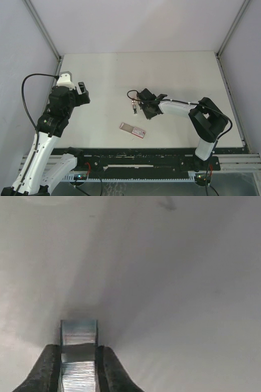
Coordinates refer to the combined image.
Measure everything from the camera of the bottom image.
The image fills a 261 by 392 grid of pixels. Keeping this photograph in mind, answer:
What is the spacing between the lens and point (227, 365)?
0.161 meters

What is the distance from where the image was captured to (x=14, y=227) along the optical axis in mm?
132

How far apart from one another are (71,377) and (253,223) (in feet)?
0.254

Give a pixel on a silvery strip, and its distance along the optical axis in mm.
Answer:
(78,389), 151 mm

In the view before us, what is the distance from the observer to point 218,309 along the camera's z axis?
0.497 ft

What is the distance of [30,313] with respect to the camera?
14.5cm

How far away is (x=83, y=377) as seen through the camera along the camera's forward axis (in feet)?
0.482

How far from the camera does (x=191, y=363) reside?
0.160 m

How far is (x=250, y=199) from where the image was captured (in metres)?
0.137

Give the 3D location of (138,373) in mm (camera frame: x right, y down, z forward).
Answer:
(3, 29, 159)

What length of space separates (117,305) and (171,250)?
26 mm

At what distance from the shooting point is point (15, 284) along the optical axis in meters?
0.139

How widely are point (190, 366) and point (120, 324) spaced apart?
0.032 metres

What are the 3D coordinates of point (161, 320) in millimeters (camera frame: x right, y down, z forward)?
(10, 9, 151)

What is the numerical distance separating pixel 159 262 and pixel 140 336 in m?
0.028
